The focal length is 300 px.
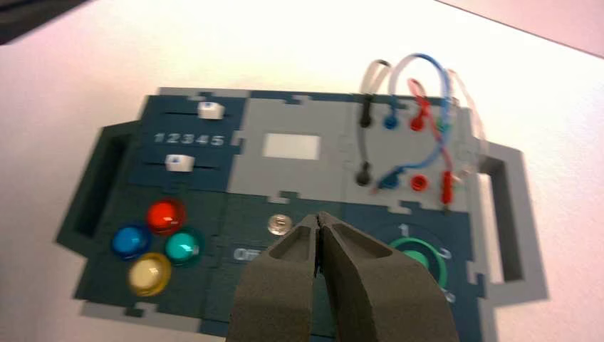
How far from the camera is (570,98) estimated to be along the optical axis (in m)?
0.351

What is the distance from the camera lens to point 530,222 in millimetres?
228

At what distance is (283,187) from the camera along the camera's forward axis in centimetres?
26.1

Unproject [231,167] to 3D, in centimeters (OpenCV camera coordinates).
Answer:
(-5.9, -0.5, 27.3)

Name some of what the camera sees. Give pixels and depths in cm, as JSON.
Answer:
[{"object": "dark switch panel", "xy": [222, 276], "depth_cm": 23.6}]

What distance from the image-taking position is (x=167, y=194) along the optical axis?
26.9 cm

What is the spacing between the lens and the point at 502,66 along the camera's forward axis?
36.9 centimetres

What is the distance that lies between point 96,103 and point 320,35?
1.109 ft

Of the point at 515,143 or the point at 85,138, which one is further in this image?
the point at 85,138

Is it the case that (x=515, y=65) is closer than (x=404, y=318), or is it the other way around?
(x=404, y=318)

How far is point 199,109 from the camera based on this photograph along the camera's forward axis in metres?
0.301

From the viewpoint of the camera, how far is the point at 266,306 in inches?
2.75

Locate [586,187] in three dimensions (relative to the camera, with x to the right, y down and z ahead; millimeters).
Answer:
(303, 16, 315)

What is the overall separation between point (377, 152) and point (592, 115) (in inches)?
11.09

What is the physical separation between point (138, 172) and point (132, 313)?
0.121 m

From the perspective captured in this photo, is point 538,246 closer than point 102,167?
Yes

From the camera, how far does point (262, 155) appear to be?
10.83 inches

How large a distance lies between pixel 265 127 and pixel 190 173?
81 millimetres
